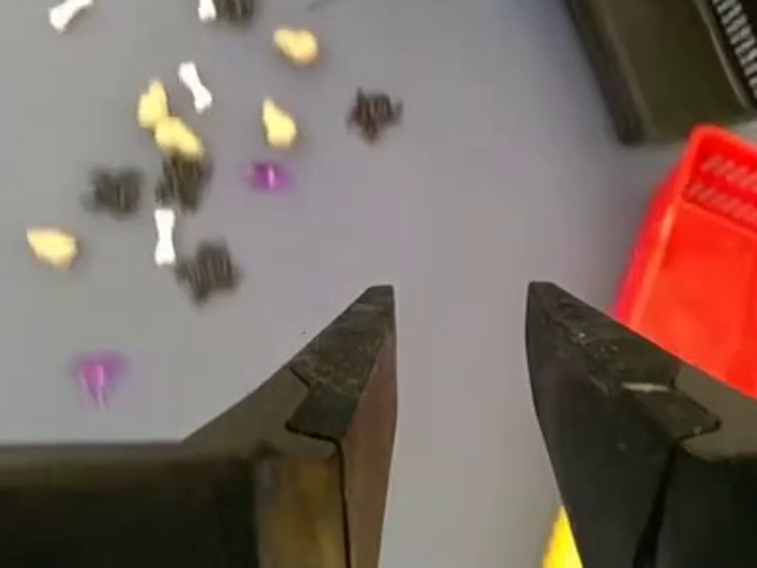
Tell me whether the jaws would still fall short of the tiny purple trinket at (x=98, y=366) once pushed 90 millimetres along their axis.
Yep
If I wanted my jaws lined up with the tiny purple trinket at (x=98, y=366), how far would I slide sideways in millimetres? Digits only. Count left as positive.
155
Homework: in the wrist camera image, how far above or below the gripper axis is the tiny purple trinket at (x=98, y=366) in millimetres? Digits only. Use signs: + is down.
119
